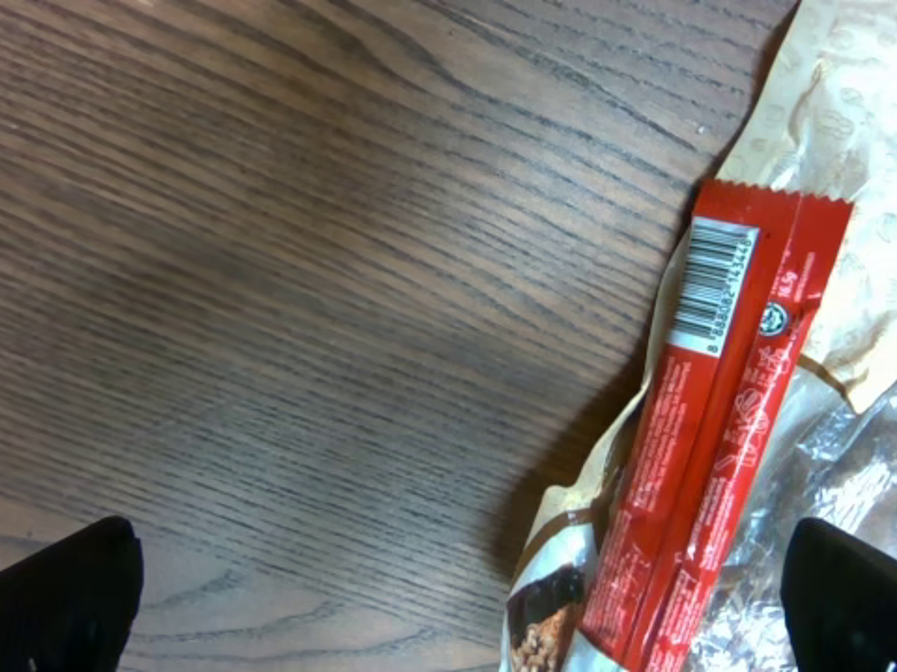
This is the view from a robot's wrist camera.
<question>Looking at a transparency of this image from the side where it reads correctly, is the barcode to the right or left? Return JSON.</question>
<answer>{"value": "right"}</answer>
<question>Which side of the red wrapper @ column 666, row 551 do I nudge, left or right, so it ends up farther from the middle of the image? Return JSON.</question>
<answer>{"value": "left"}</answer>
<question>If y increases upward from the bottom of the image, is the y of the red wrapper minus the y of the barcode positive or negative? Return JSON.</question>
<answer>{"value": "negative"}</answer>
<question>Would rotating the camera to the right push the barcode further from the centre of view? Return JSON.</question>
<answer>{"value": "no"}</answer>
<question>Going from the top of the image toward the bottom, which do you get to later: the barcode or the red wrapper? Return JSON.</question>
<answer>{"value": "the red wrapper"}</answer>
